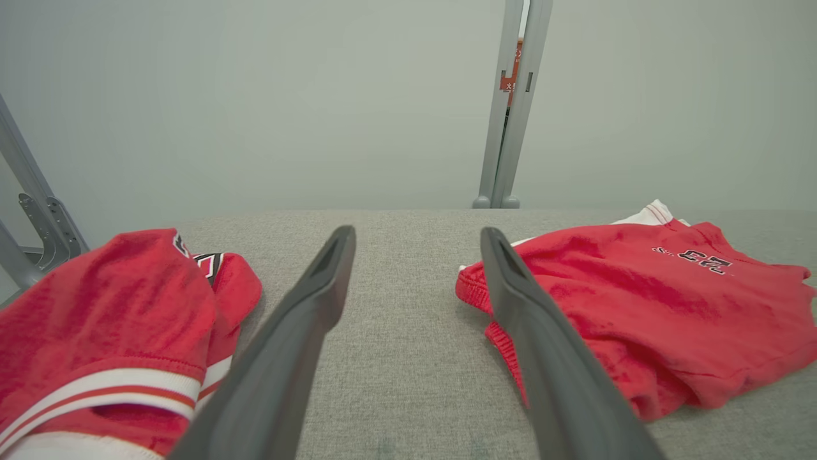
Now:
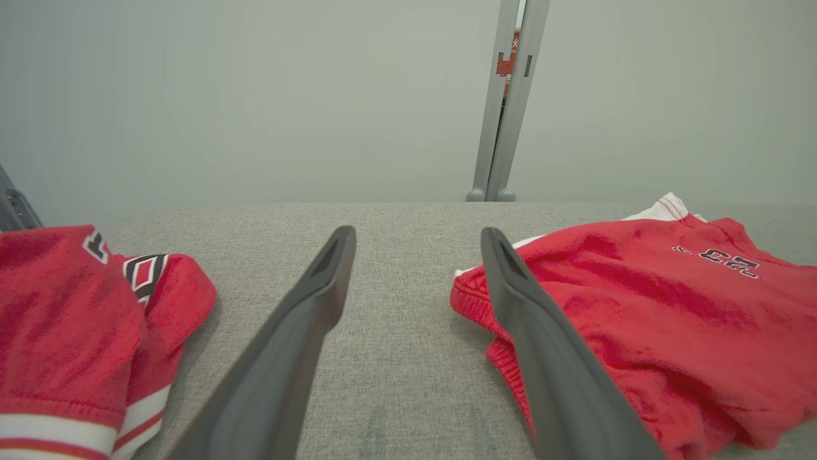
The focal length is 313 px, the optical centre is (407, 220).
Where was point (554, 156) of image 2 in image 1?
[556, 165]
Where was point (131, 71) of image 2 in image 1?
[165, 91]
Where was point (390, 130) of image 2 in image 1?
[401, 142]
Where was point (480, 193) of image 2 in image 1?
[485, 200]
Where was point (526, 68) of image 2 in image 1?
[528, 84]
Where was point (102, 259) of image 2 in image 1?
[185, 254]
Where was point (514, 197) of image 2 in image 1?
[518, 203]
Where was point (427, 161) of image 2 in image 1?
[436, 171]
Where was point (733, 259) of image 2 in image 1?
[708, 259]
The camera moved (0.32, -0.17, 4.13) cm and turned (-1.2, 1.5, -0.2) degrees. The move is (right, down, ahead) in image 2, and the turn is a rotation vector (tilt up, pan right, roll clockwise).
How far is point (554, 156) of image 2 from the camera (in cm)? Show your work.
Match in image 1: (556, 165)
Lens distortion: small
Without the rotation = (556, 165) rotated by (1.2, -1.5, 0.2) degrees = (547, 159)
Shift in x = 547 - 554 = -7 px, too small to triangulate
Estimated depth ≈ 63.0 cm
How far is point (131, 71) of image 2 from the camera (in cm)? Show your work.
Match in image 1: (165, 91)
Lens distortion: too large to triangulate
Estimated depth ≈ 50.6 cm
